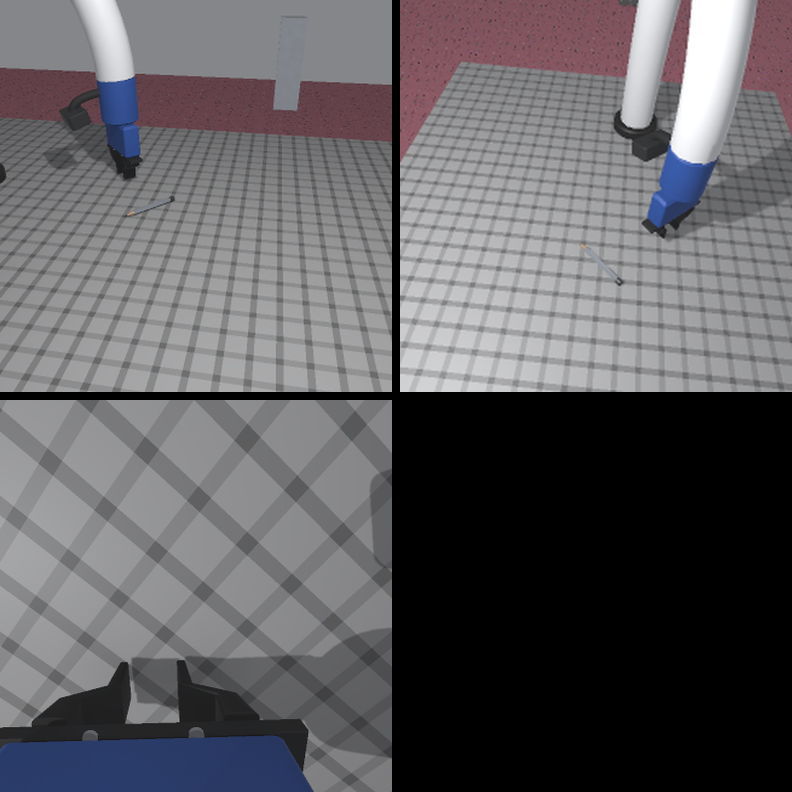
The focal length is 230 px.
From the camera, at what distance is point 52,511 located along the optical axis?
9.9 centimetres

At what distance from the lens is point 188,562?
11.2cm

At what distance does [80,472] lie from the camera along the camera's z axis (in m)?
0.10

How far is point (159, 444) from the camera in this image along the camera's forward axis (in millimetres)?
99

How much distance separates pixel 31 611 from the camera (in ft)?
0.36

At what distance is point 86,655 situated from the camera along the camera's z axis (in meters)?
0.12

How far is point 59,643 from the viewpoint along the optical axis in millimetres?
114
